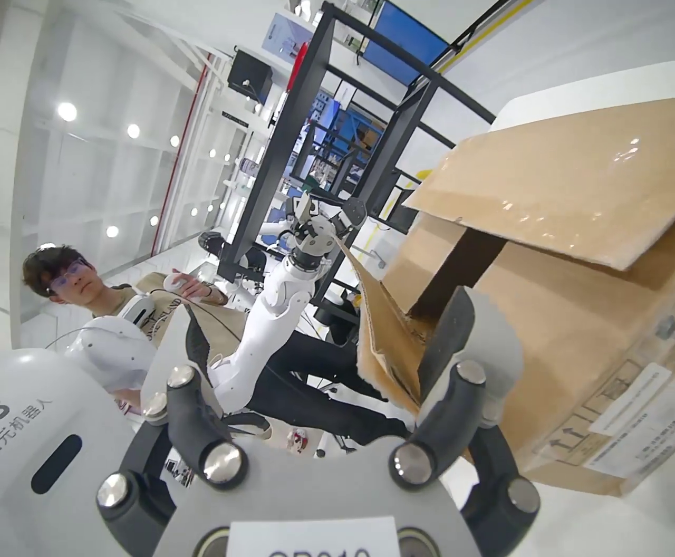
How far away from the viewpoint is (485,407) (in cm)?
7.6

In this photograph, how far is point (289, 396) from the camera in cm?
82.4

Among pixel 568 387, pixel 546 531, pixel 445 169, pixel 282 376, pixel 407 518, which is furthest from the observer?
pixel 282 376

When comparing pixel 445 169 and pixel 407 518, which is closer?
pixel 407 518

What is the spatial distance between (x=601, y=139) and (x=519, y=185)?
0.057 metres

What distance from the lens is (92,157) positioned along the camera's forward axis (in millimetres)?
3341

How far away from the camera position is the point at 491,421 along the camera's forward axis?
7.6cm

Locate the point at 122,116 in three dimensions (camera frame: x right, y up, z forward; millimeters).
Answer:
(-3038, 2348, 3465)

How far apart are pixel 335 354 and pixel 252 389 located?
1.211 feet

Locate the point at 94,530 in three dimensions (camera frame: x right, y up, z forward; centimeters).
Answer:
(-26.8, -28.3, 25.5)

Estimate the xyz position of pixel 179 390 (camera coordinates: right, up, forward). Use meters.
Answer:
(-0.045, -0.033, 0.074)

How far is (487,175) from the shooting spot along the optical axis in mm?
241

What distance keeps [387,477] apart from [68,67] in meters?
4.635

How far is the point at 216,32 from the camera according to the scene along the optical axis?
2717 millimetres

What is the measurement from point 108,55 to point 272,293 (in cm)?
457.4

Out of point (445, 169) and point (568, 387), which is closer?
point (568, 387)

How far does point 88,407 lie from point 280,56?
3.793 m

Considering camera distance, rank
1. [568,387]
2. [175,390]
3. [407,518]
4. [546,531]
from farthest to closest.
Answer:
[546,531]
[568,387]
[175,390]
[407,518]

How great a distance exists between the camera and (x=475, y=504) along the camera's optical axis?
0.215 feet

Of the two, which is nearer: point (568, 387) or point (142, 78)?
point (568, 387)

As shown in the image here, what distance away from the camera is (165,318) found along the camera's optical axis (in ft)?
2.814

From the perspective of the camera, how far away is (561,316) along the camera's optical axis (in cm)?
13.7

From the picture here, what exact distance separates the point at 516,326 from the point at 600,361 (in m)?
0.048
